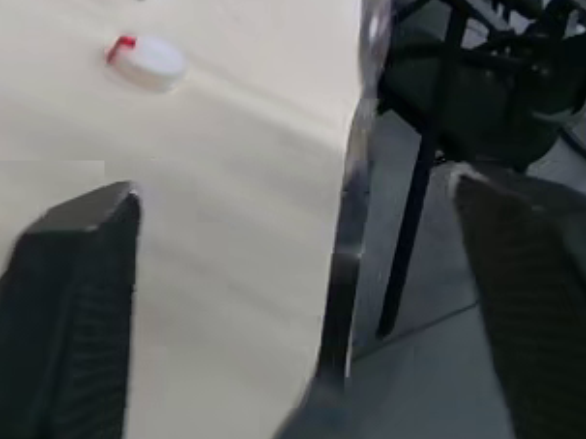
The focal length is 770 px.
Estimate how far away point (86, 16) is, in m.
0.42
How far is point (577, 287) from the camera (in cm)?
6.7
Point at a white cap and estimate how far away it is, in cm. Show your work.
Location: (144, 60)
Edges: (115, 44), (181, 77)
Size in the image = sqrt((181 - 115)**2 + (77 - 44)**2) = 74 px
Actual size ~ 3.8 cm
Depth = focal length * actual size / size in the image = 770 * 3.8 / 74 = 39.5 cm
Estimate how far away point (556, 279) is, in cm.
7.1
